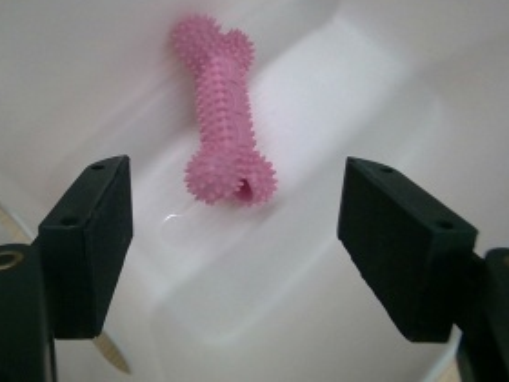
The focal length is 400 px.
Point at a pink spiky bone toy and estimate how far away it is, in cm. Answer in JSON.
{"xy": [222, 113], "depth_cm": 22.6}
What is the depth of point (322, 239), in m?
0.242
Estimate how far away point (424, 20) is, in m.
0.244
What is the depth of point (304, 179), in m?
0.253
